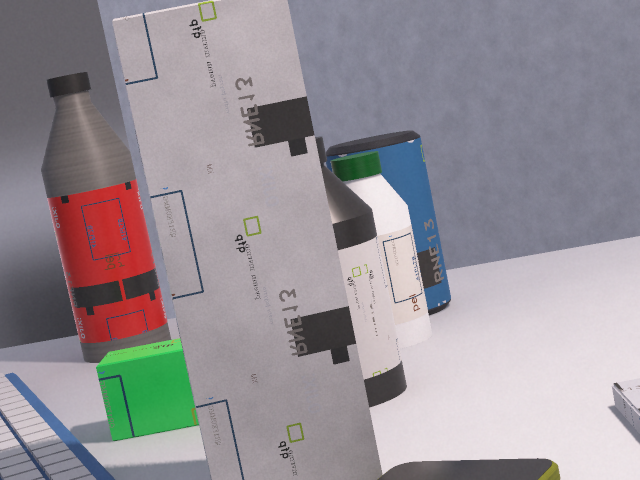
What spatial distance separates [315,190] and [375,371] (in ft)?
0.587

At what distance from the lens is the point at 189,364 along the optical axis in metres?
0.520

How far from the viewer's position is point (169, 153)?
0.511 metres

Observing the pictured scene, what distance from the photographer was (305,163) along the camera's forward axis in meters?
0.519

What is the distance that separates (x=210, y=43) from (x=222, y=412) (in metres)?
0.146

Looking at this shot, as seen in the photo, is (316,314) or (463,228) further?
(463,228)

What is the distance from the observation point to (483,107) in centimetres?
464.4

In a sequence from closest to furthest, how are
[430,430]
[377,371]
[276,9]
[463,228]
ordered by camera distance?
[276,9], [430,430], [377,371], [463,228]

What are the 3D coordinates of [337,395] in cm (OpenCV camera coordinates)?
(0.7, 6.3, 53.0)

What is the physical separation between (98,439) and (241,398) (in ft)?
0.728

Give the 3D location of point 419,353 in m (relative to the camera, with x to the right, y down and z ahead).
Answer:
(0.059, 0.067, 0.773)

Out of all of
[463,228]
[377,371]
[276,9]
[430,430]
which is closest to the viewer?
[276,9]

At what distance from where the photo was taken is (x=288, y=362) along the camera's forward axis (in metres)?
0.526

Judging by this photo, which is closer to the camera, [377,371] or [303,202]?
[303,202]

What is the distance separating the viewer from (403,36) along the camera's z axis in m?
4.822

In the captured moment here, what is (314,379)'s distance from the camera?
0.528 metres

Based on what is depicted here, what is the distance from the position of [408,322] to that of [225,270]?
0.295 meters

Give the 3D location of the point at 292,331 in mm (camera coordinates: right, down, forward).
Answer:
(-11, 37, 525)

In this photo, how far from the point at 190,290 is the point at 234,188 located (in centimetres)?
4.4

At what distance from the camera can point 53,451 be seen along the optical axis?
64.4 centimetres

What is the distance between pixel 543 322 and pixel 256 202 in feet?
1.051

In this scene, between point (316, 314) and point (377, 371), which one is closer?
point (316, 314)

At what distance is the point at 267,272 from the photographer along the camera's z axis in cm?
52.1
